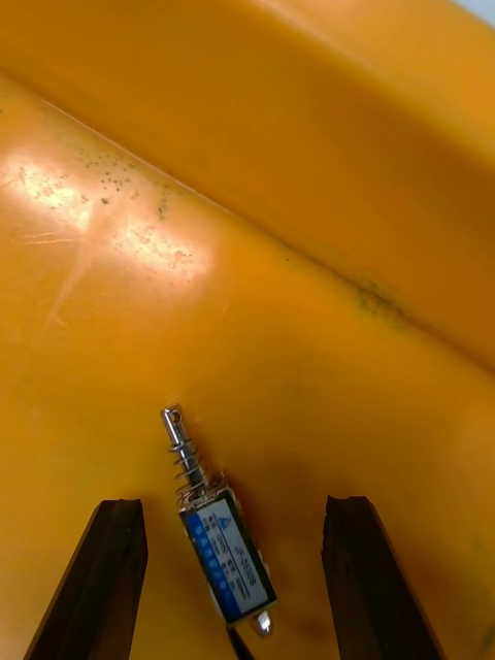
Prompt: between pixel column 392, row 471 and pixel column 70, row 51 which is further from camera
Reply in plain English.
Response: Pixel column 392, row 471 is deeper.

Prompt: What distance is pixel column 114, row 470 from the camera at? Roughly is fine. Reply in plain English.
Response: Approximately 110 mm.

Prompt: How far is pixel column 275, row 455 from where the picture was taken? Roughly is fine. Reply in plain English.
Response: 114 mm or so.

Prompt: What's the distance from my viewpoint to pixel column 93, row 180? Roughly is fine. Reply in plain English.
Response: Around 113 mm.

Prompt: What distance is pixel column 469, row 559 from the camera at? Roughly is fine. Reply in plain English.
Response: Around 116 mm.

